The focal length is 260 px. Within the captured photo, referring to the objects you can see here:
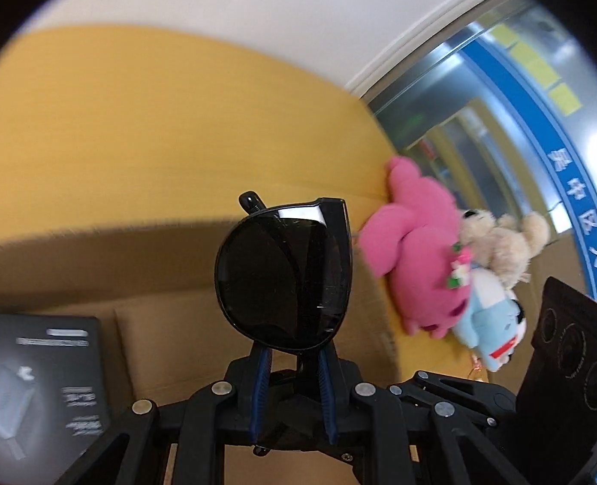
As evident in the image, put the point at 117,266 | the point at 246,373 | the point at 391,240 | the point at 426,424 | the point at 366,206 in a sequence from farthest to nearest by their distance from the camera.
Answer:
the point at 366,206
the point at 391,240
the point at 117,266
the point at 246,373
the point at 426,424

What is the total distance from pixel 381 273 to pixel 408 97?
0.65 meters

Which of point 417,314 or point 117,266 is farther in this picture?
point 417,314

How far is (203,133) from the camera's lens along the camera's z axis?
0.931 feet

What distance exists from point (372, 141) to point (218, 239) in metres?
0.53

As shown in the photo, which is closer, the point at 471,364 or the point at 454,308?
the point at 454,308

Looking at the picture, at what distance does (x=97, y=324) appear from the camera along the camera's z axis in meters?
0.11

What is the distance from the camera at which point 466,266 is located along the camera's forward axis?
0.901ft

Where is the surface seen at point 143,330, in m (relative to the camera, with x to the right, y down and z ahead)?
(-0.111, 0.061, 0.159)

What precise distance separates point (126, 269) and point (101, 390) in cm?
7.3

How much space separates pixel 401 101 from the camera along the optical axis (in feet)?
2.31

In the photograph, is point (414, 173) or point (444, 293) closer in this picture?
point (444, 293)

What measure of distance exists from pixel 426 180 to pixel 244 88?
0.36 meters

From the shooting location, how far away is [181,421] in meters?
0.06

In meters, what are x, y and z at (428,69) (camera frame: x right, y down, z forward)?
(0.373, -0.510, 0.580)

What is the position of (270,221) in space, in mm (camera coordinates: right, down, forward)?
(-11, -8, 105)

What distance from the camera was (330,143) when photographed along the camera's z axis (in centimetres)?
44.4

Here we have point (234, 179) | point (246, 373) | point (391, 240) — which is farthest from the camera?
point (391, 240)

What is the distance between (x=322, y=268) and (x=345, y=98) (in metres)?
0.66

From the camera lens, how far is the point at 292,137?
38.4 cm

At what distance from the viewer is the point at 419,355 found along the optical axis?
1.113 ft

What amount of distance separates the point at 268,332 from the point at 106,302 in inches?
5.15

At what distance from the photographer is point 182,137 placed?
10.33 inches
